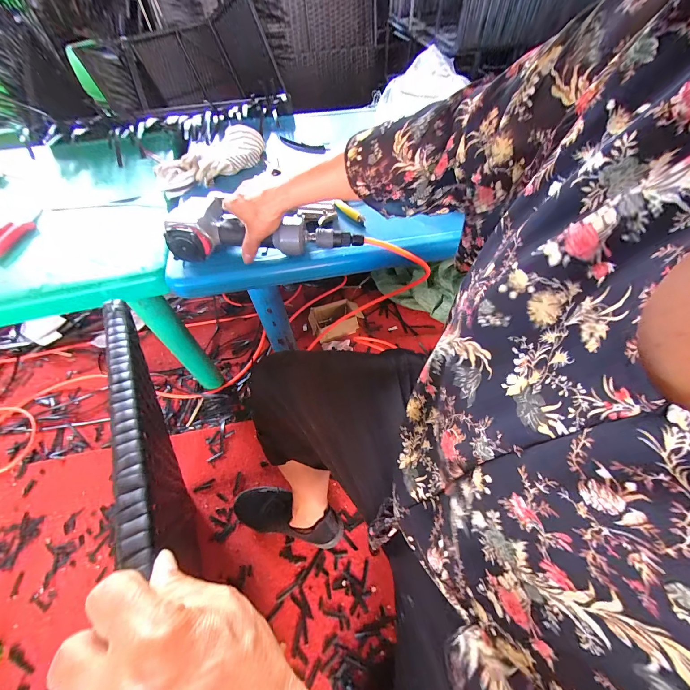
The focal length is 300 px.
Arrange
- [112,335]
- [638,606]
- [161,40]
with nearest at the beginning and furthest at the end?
[638,606]
[112,335]
[161,40]

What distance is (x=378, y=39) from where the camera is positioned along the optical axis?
1.708 m

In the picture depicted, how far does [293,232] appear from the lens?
1.484 ft

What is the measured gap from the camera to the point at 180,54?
164.8 cm

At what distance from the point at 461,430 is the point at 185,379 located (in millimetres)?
920

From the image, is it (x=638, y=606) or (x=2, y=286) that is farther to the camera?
(x=2, y=286)

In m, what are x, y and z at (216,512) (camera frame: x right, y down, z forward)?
(-0.306, 0.399, 0.721)

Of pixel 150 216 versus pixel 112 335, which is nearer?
pixel 112 335

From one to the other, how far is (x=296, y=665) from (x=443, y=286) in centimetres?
97.7

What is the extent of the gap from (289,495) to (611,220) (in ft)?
2.395

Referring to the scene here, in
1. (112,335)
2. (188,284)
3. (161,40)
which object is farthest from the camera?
(161,40)

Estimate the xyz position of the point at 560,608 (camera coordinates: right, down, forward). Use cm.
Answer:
(10.8, 13.2, 15.2)

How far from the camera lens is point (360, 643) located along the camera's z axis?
59.0cm

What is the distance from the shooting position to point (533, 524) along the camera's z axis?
0.163 meters

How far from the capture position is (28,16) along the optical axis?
1568 millimetres

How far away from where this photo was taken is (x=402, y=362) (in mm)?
440

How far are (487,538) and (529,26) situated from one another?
191.6 cm

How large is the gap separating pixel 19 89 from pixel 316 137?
2.735ft

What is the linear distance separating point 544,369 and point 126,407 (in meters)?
0.292

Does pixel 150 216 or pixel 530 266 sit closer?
pixel 530 266

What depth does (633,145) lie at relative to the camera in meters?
0.148

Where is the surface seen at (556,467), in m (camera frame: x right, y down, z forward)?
(0.112, 0.065, 0.161)

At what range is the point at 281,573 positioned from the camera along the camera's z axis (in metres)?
0.655
